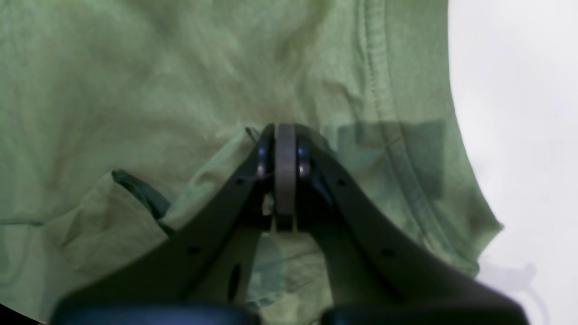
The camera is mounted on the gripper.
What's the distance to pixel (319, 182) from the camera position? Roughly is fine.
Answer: 9 centimetres
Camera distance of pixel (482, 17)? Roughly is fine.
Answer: 9 centimetres
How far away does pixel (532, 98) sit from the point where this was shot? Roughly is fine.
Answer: 9 centimetres
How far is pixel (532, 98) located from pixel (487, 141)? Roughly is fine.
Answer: 2 centimetres
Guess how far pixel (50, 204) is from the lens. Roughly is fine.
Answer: 16 centimetres
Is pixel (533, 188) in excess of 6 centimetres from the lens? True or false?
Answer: true
